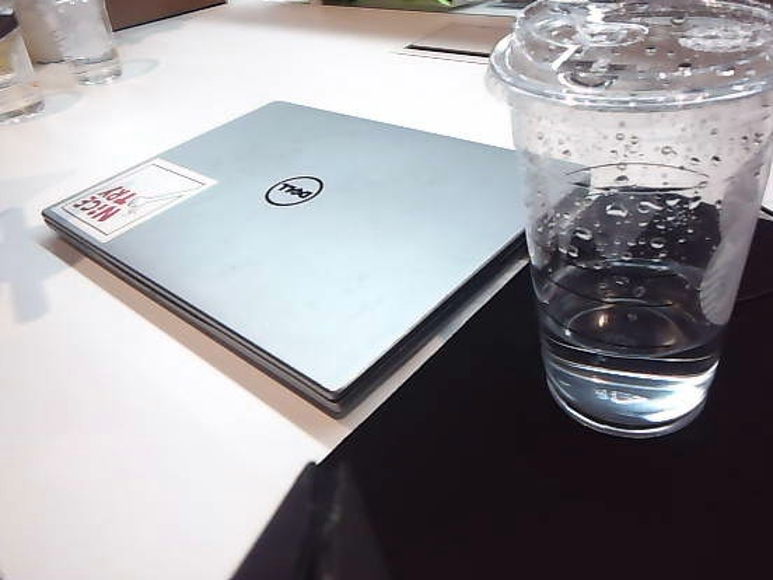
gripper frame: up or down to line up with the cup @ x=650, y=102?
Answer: up
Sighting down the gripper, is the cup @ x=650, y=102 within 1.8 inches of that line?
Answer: no
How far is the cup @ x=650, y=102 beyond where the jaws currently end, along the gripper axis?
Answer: about 3.8 inches
